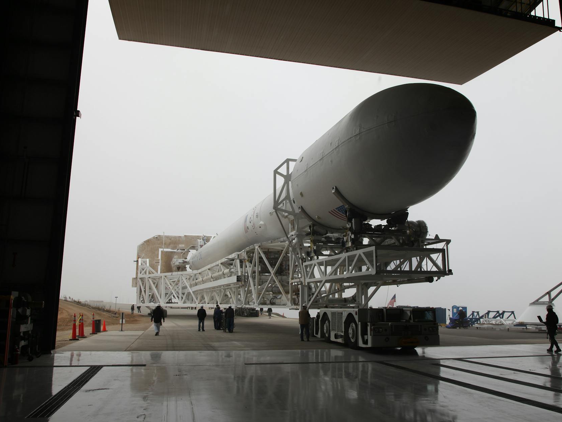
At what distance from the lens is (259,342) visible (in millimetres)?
12920

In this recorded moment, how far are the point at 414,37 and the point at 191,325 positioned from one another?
16709mm

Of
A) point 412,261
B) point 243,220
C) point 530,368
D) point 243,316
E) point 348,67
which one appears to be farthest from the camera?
point 243,316

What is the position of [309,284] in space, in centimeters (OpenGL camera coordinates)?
(88, -226, -1354)

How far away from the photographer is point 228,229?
21.2 metres

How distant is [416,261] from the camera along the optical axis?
10794mm

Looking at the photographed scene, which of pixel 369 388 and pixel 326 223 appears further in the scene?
pixel 326 223

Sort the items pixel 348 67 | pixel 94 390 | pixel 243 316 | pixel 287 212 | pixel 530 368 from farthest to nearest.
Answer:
pixel 243 316 → pixel 348 67 → pixel 287 212 → pixel 530 368 → pixel 94 390

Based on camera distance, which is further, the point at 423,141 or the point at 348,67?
the point at 348,67

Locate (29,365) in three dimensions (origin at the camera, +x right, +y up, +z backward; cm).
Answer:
(-477, -293, -844)

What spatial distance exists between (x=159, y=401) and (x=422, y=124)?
6547mm

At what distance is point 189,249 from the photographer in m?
33.2

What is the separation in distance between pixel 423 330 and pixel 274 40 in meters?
9.85

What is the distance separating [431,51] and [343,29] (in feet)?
11.0

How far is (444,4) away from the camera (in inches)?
478

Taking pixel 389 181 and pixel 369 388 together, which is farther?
pixel 389 181

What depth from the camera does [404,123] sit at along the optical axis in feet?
28.1

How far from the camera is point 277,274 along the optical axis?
17.8m

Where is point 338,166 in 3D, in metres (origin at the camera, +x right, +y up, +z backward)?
(1.36, 1.05, -10.26)

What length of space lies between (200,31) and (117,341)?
32.0ft

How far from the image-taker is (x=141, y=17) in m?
12.9

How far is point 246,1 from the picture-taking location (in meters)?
12.3

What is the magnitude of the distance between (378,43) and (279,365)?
35.7 feet
